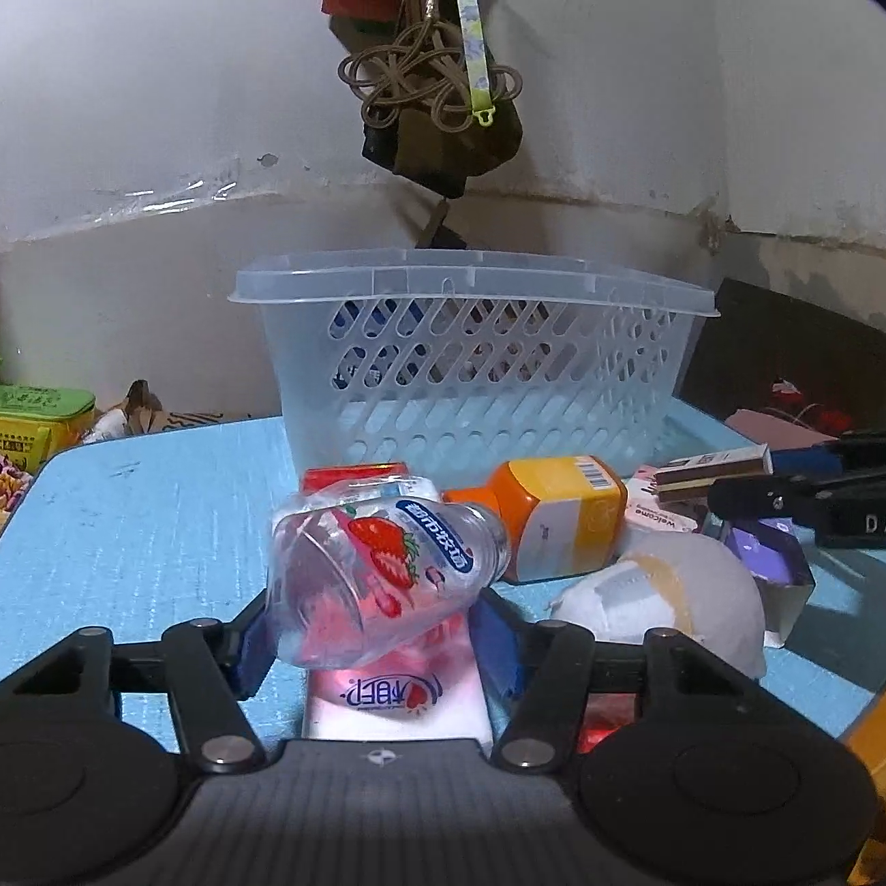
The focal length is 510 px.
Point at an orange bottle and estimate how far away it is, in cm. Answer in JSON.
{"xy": [561, 512], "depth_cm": 19.8}
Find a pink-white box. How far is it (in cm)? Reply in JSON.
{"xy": [398, 696], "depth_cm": 13.2}
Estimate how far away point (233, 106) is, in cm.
76.0
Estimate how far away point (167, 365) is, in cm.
96.9
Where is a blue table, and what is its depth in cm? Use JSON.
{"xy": [139, 532], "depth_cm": 25.9}
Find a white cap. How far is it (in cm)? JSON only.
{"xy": [664, 600], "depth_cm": 13.4}
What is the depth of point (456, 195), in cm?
85.3
